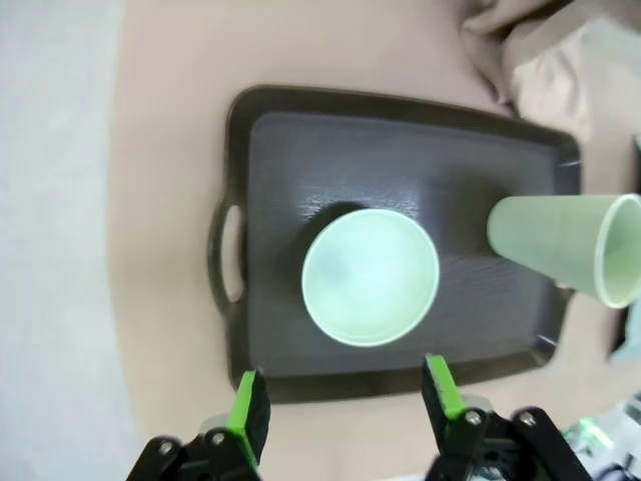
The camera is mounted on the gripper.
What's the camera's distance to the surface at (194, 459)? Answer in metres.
0.084
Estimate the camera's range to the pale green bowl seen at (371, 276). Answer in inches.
12.7
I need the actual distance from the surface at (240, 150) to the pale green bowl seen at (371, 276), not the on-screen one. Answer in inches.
6.2
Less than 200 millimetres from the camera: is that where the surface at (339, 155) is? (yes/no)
No.
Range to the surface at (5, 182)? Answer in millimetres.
242
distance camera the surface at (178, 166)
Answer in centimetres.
28.8
